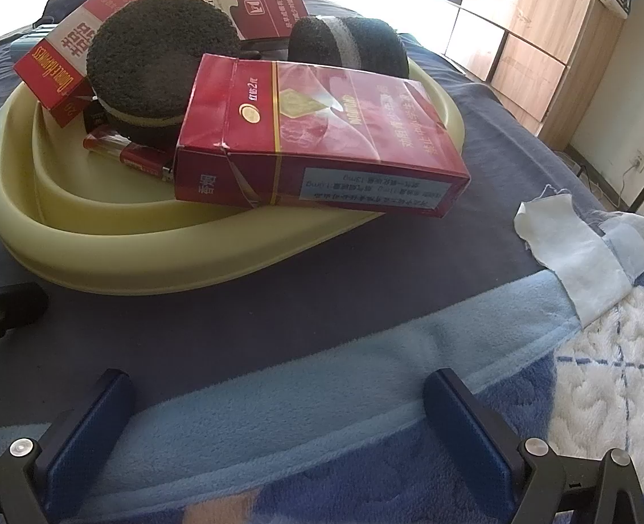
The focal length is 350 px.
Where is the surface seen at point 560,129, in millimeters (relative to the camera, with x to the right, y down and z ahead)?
(1077, -602, 1254)

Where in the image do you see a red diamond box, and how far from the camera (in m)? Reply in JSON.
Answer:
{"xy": [315, 136], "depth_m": 0.100}

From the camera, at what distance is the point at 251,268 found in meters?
0.108

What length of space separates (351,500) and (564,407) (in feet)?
0.324

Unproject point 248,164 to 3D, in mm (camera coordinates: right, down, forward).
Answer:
(-20, -27, 95)

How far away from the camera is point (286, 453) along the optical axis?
9.4cm

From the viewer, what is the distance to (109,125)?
163 mm

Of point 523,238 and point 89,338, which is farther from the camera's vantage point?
point 523,238

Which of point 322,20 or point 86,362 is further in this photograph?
point 322,20

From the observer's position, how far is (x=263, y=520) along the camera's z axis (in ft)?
0.263

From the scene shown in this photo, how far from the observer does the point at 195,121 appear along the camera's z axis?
0.308 ft

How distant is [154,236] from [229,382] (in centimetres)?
5.1

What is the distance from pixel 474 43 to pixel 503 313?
68.39 inches

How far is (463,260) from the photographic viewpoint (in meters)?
0.153

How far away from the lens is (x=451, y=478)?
0.312ft

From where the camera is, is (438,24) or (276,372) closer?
(276,372)

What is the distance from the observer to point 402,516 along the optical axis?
0.285ft

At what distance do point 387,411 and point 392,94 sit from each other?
112mm
